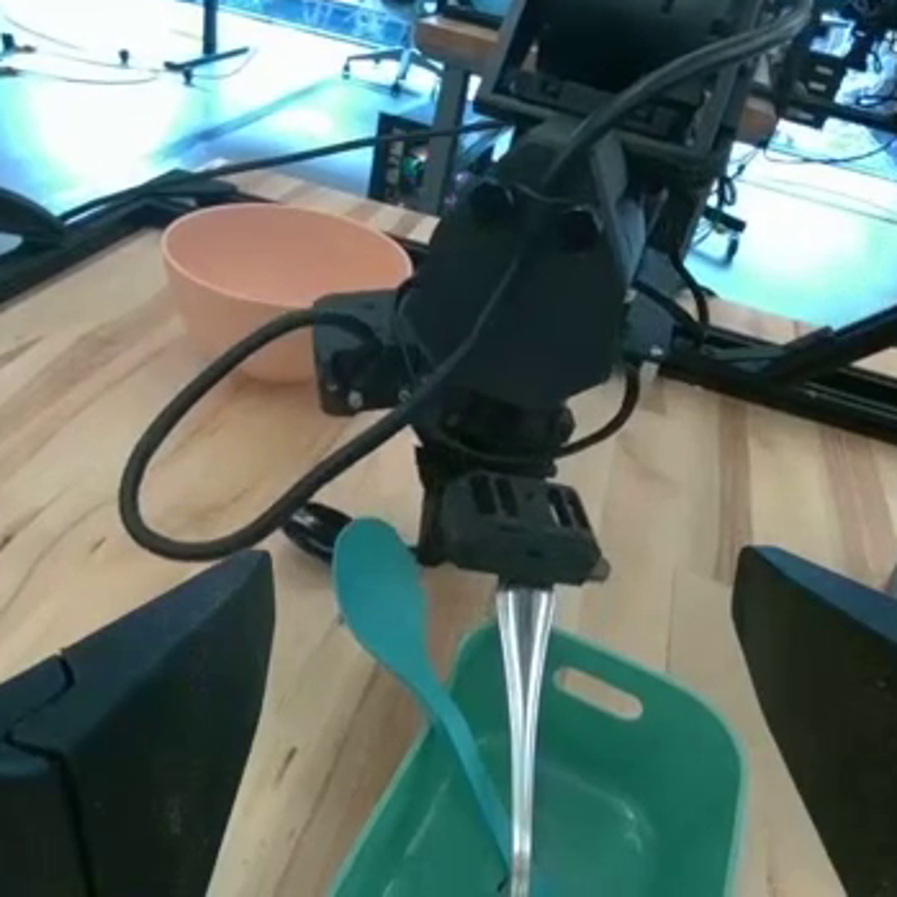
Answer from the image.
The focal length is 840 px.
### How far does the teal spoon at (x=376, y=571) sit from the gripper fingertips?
Roughly 205 mm.

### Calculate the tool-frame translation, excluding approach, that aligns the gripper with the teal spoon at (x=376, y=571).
Left by 35 mm / down by 95 mm.

